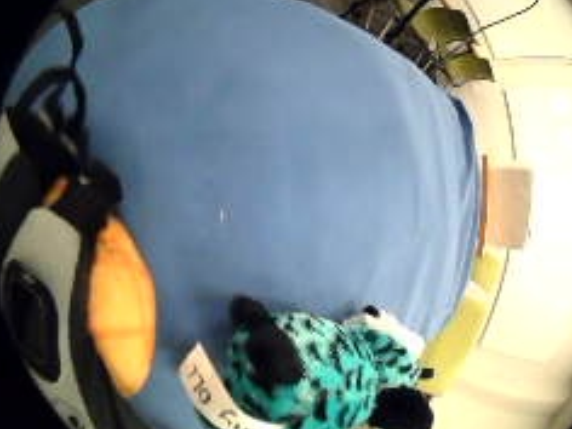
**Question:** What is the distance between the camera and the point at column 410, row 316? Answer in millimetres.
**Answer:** 171 millimetres

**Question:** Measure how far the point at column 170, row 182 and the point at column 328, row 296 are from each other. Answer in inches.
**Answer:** 4 inches

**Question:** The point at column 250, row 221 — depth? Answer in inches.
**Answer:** 3 inches

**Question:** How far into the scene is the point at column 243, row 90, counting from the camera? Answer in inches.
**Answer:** 3 inches

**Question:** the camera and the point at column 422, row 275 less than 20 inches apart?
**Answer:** Yes

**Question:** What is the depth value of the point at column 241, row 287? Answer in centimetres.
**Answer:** 9 centimetres

